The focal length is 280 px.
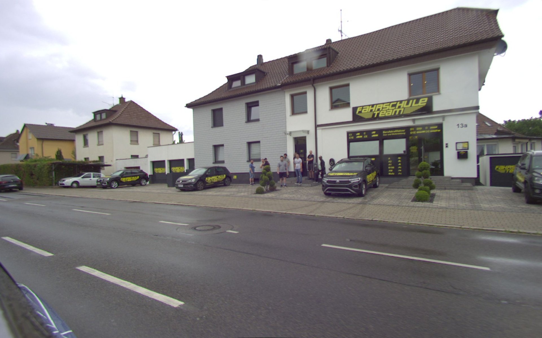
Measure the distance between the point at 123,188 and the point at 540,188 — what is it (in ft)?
87.3

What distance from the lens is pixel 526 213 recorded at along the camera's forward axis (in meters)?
7.68

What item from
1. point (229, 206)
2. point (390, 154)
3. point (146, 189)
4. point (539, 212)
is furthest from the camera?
point (146, 189)

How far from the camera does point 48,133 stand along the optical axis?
157 ft

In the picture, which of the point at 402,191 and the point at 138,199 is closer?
the point at 402,191

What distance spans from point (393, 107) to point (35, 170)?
106 ft

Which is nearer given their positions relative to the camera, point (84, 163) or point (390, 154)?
point (390, 154)

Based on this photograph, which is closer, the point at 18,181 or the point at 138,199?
the point at 138,199

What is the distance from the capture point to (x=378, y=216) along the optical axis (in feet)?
27.6

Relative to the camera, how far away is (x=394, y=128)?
49.9ft

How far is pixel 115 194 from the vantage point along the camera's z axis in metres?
18.5

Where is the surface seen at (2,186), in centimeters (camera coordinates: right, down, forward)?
(-2247, 154, 2397)

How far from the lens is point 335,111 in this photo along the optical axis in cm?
1700

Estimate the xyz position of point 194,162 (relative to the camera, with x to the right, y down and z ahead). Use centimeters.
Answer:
(-620, -45, 2401)

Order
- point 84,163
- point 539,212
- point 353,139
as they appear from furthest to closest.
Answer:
point 84,163 > point 353,139 > point 539,212

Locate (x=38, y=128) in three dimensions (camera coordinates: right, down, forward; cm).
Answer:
(-3909, -656, 4817)

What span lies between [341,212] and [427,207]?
112 inches

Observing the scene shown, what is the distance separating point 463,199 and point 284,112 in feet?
38.0

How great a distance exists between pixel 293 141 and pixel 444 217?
466 inches

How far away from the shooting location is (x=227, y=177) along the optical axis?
19.7 meters

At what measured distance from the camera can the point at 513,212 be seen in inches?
309

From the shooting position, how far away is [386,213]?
8.62m

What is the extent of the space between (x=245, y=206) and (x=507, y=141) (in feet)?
92.6
